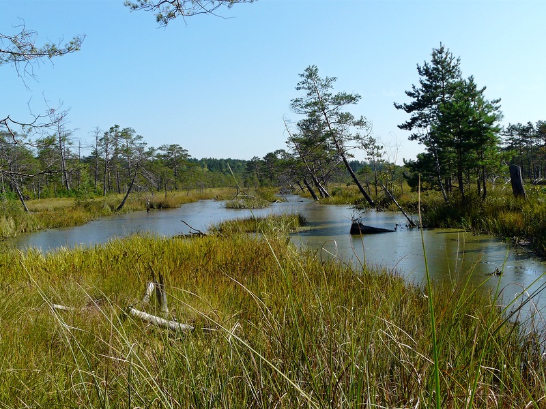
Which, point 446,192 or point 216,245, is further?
point 446,192

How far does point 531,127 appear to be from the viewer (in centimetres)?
4172

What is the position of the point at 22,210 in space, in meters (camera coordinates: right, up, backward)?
(-10.46, -0.27, -16.44)

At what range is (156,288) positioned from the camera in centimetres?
328

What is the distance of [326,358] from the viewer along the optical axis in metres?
1.45

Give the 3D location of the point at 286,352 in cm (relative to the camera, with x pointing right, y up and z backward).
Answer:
(6, -59, -157)

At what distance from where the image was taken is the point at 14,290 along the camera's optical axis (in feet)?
11.9

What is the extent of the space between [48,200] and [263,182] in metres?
27.7

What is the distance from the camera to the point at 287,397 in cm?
133

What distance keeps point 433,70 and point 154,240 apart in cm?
1741

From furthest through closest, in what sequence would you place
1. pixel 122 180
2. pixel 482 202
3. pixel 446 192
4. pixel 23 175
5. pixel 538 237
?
pixel 122 180
pixel 446 192
pixel 482 202
pixel 538 237
pixel 23 175

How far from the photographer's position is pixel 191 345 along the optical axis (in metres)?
1.66

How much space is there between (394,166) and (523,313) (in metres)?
6.60

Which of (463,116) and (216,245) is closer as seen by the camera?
(216,245)

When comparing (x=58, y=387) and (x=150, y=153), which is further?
(x=150, y=153)

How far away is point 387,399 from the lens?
135 cm

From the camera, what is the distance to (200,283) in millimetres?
3795

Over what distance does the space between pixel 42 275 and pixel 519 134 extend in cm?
4815

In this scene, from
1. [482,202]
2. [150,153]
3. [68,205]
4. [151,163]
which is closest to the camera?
[482,202]

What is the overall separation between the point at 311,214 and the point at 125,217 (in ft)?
31.1

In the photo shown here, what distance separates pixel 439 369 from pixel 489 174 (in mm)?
17334

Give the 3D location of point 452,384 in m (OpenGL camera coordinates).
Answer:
(0.67, -0.67, -1.46)

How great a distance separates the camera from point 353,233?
9.92 meters
